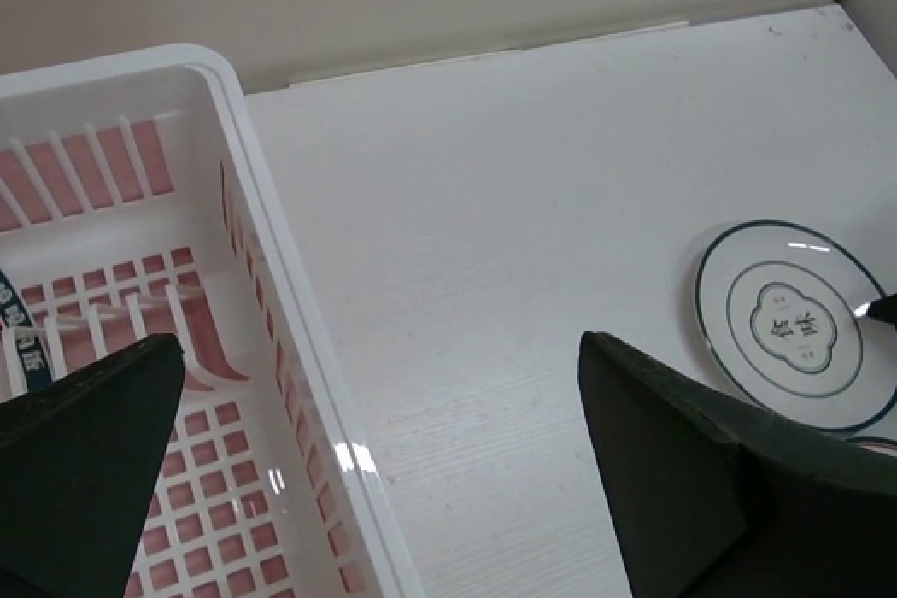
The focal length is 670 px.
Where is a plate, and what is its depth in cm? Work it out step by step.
Location: (785, 298)
Opposite edges: (715, 241), (885, 411)
Apparent size = sqrt((885 - 715)^2 + (411 - 241)^2) = 240 px
True size ≈ 18.2 cm
Depth = focal length * true size / apparent size = 670 * 18.2 / 240 = 50.8 cm
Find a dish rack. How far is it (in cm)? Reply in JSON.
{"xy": [110, 178], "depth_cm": 42.7}
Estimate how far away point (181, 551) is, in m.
0.387
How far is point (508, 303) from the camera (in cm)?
51.0
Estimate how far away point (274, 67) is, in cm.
55.3
